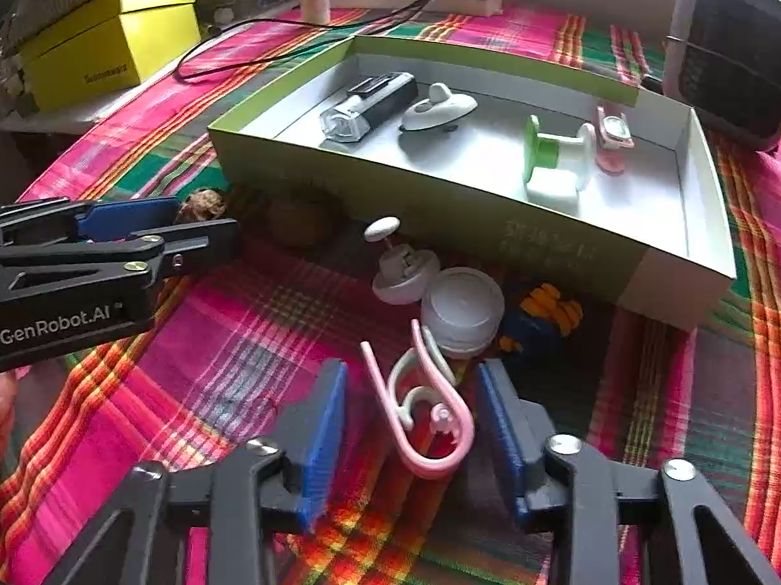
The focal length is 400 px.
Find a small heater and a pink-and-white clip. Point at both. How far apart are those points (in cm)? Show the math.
Small heater: pixel (717, 69), depth ≈ 19.6 cm
Pink-and-white clip: pixel (448, 415), depth ≈ 10.5 cm
Difference in the image plane ≈ 28.7 cm
Depth difference = 19.6 − 10.5 = 9.1 cm
Straight-line distance = √(difference in the image plane² + depth difference²) = √(28.7² + 9.1²) = 30.1 cm
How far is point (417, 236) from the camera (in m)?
0.162
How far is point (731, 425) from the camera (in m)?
0.104
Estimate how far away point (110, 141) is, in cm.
26.4
